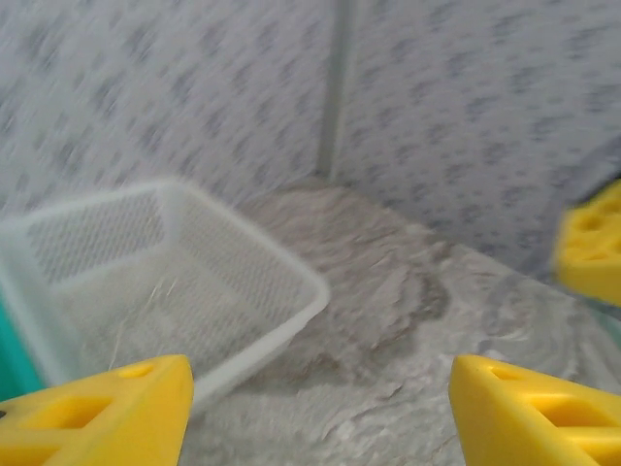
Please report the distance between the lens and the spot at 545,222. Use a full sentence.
The estimated depth of the spot at 545,222 from the camera is 68.0 centimeters.

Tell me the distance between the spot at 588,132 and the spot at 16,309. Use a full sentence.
The 3D distance between the spot at 588,132 and the spot at 16,309 comes to 78.4 centimeters.

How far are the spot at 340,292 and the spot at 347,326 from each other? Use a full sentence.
A string stretched from the spot at 340,292 to the spot at 347,326 would measure 6.7 centimeters.

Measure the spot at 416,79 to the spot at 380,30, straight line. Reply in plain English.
Straight-line distance, the spot at 416,79 to the spot at 380,30: 12.0 centimeters.

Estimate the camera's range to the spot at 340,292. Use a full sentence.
The spot at 340,292 appears at a camera distance of 57.6 centimeters.

